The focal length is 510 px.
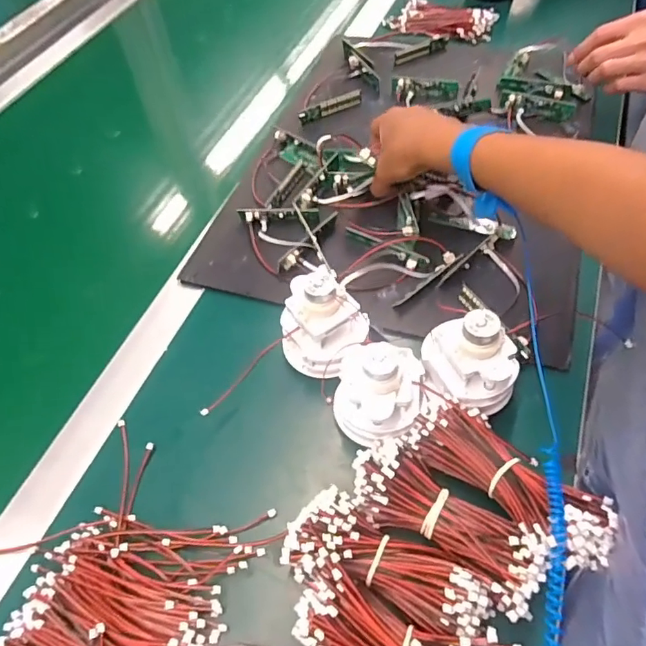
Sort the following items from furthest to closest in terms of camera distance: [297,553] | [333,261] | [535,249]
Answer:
[333,261]
[535,249]
[297,553]

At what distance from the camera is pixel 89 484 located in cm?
39.7

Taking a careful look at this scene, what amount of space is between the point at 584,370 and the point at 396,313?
16.0cm

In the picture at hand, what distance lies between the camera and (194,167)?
1.31m

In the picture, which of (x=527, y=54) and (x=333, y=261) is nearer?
(x=333, y=261)

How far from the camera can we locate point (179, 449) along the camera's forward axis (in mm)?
408

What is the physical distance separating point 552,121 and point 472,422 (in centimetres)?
41.8

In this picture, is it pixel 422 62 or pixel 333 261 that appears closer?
pixel 333 261

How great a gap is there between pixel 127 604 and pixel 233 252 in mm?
314

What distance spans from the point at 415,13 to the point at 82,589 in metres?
0.80

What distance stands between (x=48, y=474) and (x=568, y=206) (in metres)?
0.42

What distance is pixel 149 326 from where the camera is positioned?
47.4 cm

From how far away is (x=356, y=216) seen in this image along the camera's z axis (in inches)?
20.84

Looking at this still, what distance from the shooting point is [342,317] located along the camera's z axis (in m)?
0.39

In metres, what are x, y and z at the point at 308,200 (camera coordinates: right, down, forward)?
(-0.015, -0.124, 0.518)

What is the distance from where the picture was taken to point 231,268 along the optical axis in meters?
0.50

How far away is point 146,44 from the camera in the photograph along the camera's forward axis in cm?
105.7

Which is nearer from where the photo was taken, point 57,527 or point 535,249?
point 57,527

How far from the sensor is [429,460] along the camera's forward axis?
14.15 inches

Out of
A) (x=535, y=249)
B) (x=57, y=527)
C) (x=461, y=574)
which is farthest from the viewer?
(x=535, y=249)

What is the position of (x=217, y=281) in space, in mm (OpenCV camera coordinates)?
(-102, -40, 497)

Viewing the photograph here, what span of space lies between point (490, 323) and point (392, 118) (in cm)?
22.8

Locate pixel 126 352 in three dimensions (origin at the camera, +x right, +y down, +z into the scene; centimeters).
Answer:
(-17.6, 2.6, 45.9)
